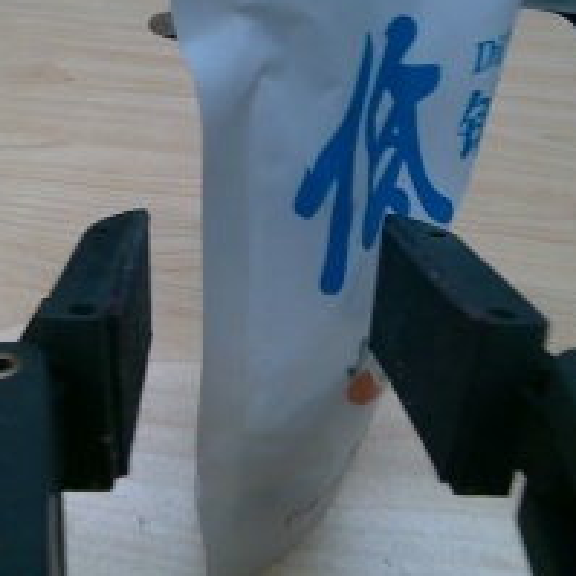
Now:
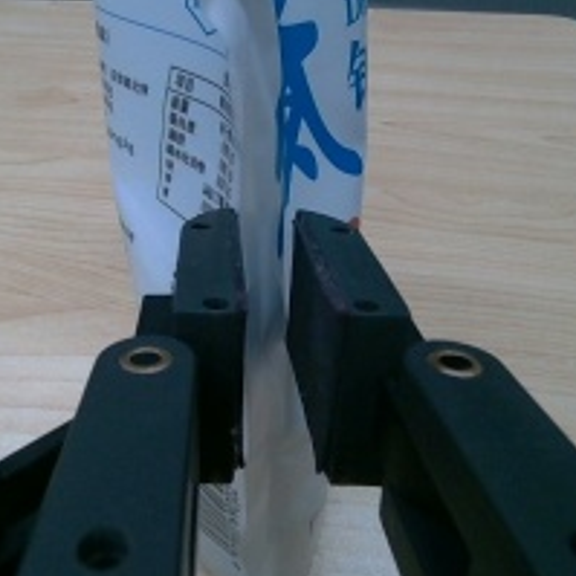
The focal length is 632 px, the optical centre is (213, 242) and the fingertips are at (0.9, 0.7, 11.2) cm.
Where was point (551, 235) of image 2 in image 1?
[562, 237]
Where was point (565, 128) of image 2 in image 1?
[563, 127]
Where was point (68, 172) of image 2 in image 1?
[74, 158]
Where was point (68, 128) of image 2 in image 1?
[67, 110]
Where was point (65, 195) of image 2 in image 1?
[75, 184]
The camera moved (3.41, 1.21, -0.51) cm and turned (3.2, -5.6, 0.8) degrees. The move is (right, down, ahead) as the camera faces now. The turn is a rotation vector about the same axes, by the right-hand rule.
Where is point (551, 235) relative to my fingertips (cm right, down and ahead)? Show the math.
In image 1: (562, 237)
Lens distortion: small
With the camera's turn undone = (562, 237) rotated by (-3.2, 5.6, -0.8) degrees = (648, 268)
Shift in x = 648 - 551 = 97 px
Pixels from centre = 648 - 213 = 435 px
Depth = (focal length * move right - pixels from centre * move ahead) / shift = (632 * 3.41 - 435 * (-0.51)) / 97 = (2155.12 - (-221.85)) / 97 = 2376.97 / 97 = 24.5 cm
Right of the camera = (x - centre x) * depth / focal length = (551 - 213) * 24.5 / 632 = 13.1 cm
Down from the camera = (y - centre y) * depth / focal length = (235 - 242) * 24.5 / 632 = -0.3 cm
From the fingertips = (right, down, depth) - fingertips = (13.1, -0.3, 24.5) - (0.9, 0.7, 11.2) = (12.2, -1.0, 13.3) cm
Between the fingers? no
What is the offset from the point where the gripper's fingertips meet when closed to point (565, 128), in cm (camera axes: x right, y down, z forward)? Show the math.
In image 1: (563, 127)
Lens distortion: small
With the camera's turn undone = (563, 127) rotated by (-3.2, 5.6, -0.8) degrees = (643, 152)
Shift in x = 643 - 565 = 78 px
Pixels from centre = 643 - 213 = 430 px
Depth = (focal length * move right - pixels from centre * move ahead) / shift = (632 * 3.41 - 430 * (-0.51)) / 78 = (2155.12 - (-219.3)) / 78 = 2374.42 / 78 = 30.4 cm
Right of the camera ~ 17.1 cm
Down from the camera ~ -5.6 cm
From the fingertips = (right, down, depth) - fingertips = (17.1, -5.6, 30.4) - (0.9, 0.7, 11.2) = (16.2, -6.3, 19.2) cm
Between the fingers? no
